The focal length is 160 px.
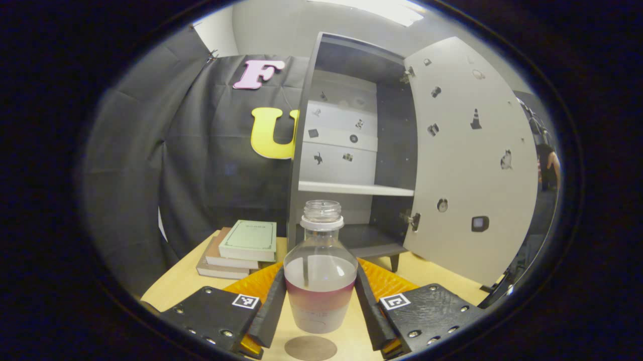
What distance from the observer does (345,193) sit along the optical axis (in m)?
0.684

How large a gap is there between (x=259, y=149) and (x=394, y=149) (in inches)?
24.41

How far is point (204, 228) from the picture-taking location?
2.191 ft

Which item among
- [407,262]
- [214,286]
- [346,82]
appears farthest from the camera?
[346,82]

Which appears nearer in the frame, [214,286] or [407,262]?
[214,286]

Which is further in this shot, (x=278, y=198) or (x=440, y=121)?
(x=278, y=198)

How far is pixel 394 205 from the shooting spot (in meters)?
0.542

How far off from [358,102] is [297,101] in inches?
14.00

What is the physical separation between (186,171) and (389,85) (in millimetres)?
1120

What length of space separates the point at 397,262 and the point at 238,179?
2.640ft

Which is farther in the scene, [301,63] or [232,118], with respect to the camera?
[301,63]

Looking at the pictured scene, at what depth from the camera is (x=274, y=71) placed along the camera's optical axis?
0.774 meters

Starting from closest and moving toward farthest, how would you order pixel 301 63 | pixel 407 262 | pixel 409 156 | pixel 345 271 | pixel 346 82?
pixel 345 271 → pixel 409 156 → pixel 407 262 → pixel 346 82 → pixel 301 63

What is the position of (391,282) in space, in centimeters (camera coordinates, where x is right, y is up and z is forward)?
(5.1, -8.2, 8.8)

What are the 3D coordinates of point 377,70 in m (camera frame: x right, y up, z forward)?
(0.267, 0.603, 0.542)

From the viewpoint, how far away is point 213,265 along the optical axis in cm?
35.3

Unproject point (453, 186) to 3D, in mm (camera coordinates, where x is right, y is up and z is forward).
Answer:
(323, -10, 292)

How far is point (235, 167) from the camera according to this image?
72.0 cm

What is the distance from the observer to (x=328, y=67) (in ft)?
1.939

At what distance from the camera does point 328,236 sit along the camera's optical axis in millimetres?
104

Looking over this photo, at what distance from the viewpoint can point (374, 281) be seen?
0.303 feet

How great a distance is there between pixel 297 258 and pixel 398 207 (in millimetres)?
509

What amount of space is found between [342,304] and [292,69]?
4.040ft
